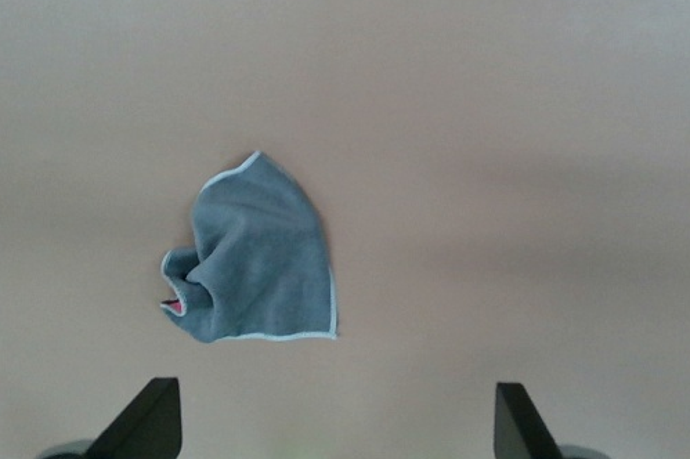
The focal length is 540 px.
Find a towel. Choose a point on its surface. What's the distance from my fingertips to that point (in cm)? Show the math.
Where the fingertips would meet: at (342, 391), depth ≈ 16.4 cm
Towel: at (253, 278), depth ≈ 58.3 cm
Forward = object depth − fingertip depth = 58.3 − 16.4 = 41.9 cm
Right of the fingertips ≈ -12.5 cm
Down from the fingertips ≈ 2.9 cm
Distance = √(forward² + right² + down²) = √(41.9² + (-12.5)² + 2.9²) = 43.8 cm
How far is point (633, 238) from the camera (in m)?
0.593
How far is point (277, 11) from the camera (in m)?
0.516
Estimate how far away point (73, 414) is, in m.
0.651
